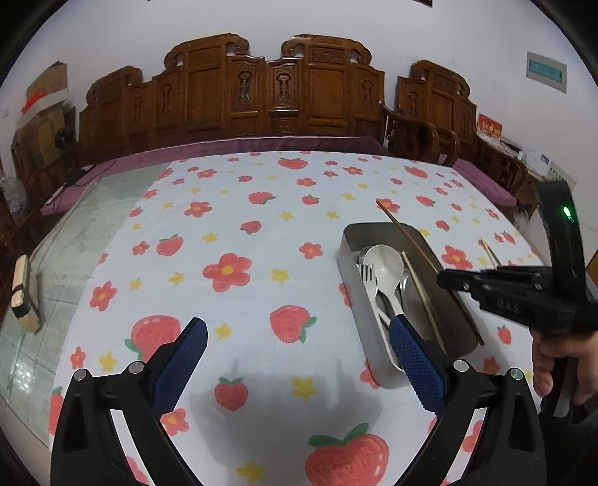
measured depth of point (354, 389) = 19.9cm
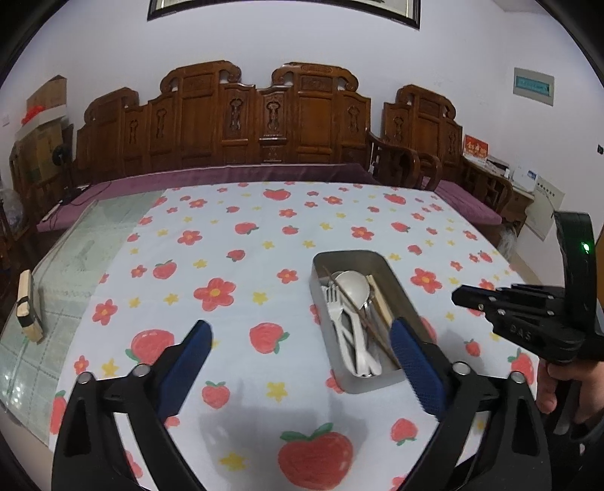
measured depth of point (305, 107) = 115.9cm
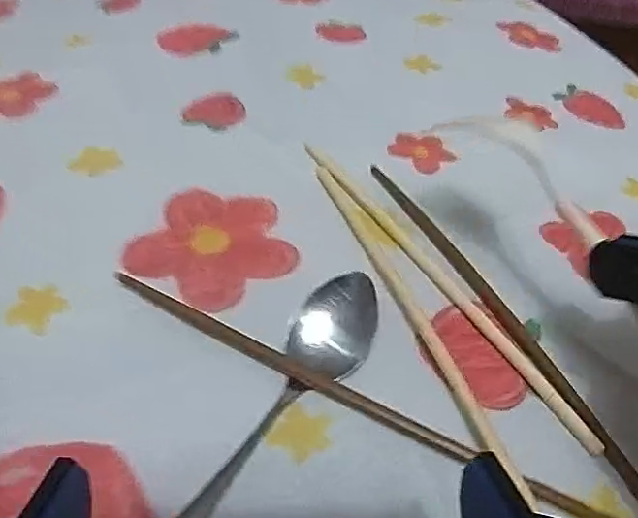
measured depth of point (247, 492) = 17.1cm
